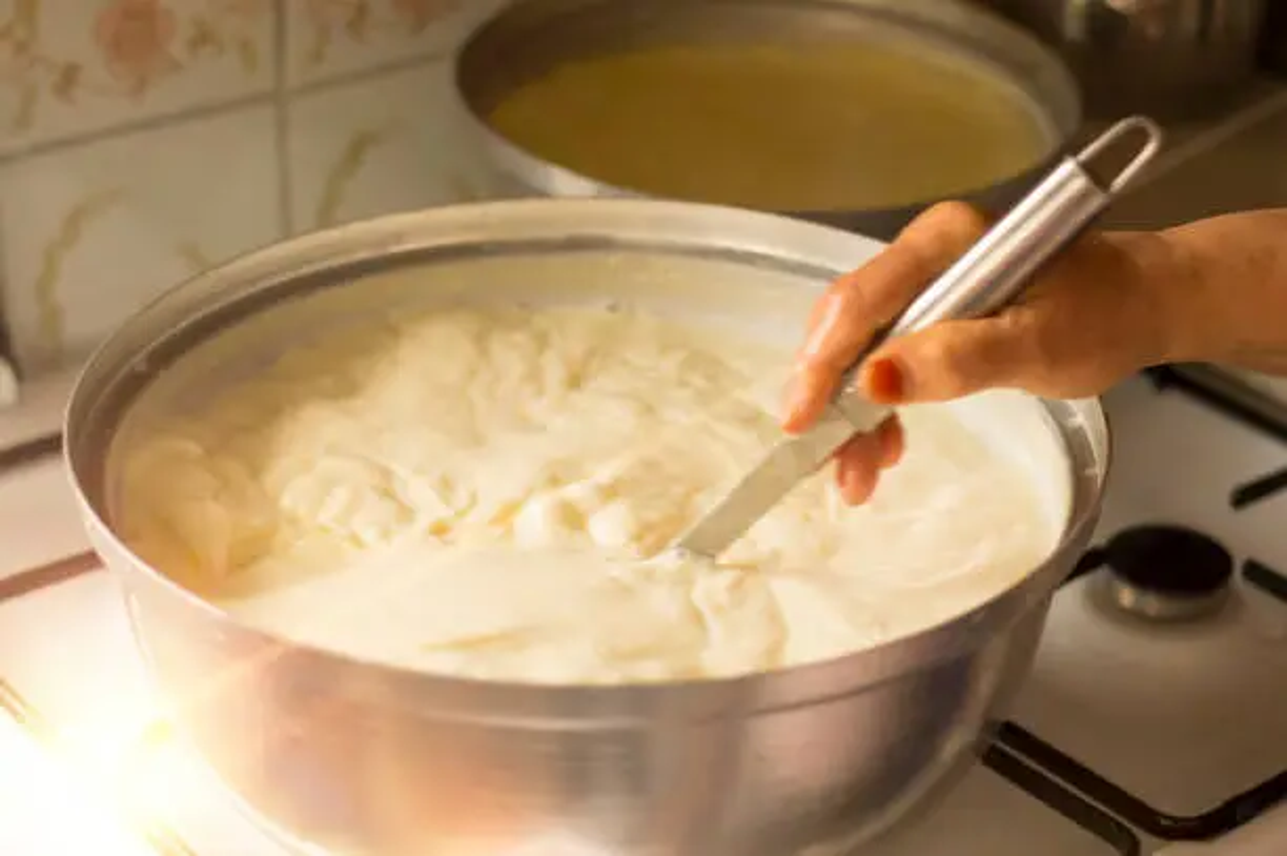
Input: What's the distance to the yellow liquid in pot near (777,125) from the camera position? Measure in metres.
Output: 1.263 m
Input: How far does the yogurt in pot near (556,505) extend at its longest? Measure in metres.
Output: 0.335 m
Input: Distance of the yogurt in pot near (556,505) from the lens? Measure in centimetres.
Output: 95.3 cm
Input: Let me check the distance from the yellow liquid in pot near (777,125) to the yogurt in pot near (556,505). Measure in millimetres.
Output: 366 mm
